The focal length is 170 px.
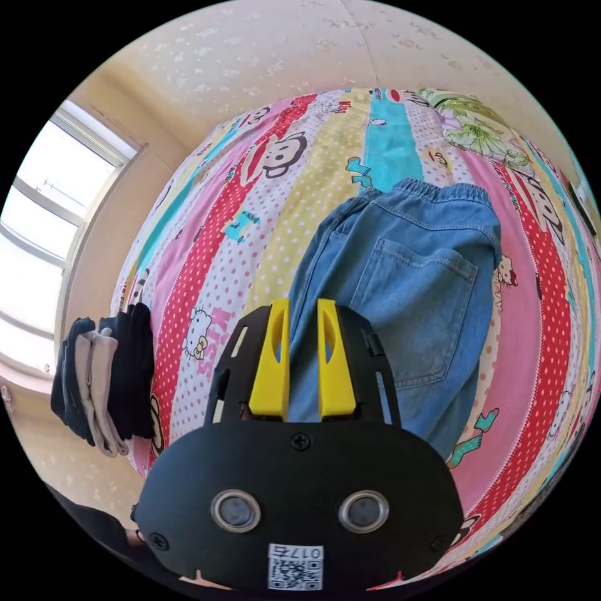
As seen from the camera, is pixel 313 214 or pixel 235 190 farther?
pixel 235 190

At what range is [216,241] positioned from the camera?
273mm

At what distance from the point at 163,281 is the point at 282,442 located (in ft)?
1.36

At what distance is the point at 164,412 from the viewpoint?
236 mm

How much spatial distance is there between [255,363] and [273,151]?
43.8 centimetres

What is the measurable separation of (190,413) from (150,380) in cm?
15.0

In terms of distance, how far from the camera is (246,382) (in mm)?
68

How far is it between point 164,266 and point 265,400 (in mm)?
424

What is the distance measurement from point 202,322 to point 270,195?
0.760 feet

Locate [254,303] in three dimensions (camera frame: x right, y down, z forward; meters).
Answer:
(-0.057, -0.005, 0.213)

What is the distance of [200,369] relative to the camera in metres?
0.22

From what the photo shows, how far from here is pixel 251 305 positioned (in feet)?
0.70

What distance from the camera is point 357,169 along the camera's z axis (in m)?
0.21

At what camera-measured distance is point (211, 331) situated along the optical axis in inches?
9.01

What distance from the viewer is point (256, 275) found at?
222 millimetres

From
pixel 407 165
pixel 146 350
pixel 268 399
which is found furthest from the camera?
pixel 146 350

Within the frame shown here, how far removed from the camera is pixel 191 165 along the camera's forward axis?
0.49 metres

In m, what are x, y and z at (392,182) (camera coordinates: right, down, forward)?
(0.131, -0.176, 0.190)

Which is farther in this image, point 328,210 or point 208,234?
point 208,234

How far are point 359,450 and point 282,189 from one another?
0.32 metres

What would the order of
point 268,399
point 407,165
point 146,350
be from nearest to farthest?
point 268,399 < point 407,165 < point 146,350

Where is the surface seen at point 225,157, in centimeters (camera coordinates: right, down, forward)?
(-22.6, -45.5, 38.8)
